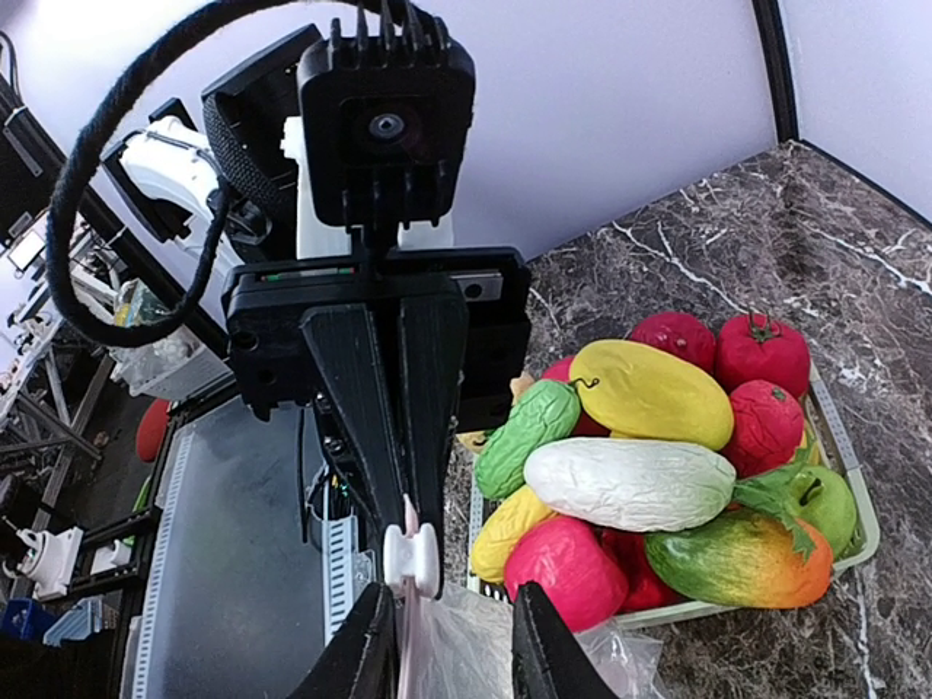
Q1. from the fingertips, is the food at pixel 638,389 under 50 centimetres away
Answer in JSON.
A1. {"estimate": true}

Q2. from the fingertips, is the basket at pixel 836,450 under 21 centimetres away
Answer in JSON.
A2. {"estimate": false}

